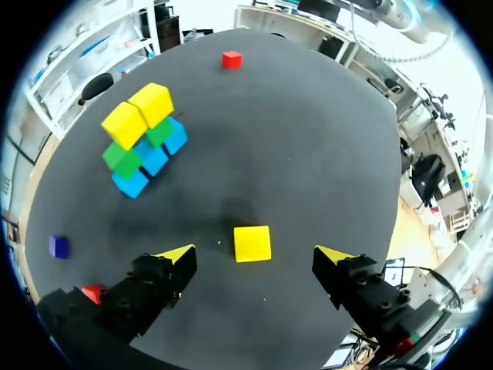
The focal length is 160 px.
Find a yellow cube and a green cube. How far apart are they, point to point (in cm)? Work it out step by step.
Yellow cube: at (252, 239), depth ≈ 13.3 cm
Green cube: at (156, 135), depth ≈ 13.9 cm
Difference across the image ≈ 13.8 cm
Depth difference = 13.9 − 13.3 = 0.6 cm
Straight-line distance = √(difference across the image² + depth difference²) = √(13.8² + 0.6²) = 13.8 cm
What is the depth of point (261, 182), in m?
0.185
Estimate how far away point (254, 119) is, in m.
0.219
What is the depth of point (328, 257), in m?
0.081
